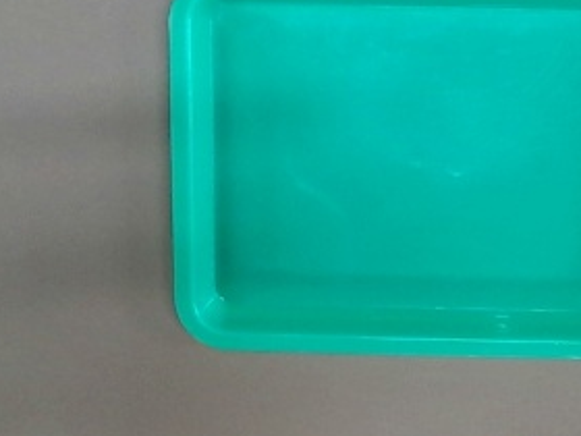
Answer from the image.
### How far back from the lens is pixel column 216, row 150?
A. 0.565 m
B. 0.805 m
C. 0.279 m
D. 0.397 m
A.

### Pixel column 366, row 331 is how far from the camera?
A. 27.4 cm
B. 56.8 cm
B.

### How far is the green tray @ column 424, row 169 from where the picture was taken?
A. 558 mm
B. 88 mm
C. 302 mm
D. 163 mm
A.

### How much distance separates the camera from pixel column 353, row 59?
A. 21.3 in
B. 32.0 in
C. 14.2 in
A.

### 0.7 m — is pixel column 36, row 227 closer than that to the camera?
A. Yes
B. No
A.

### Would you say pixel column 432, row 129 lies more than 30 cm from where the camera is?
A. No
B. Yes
B.

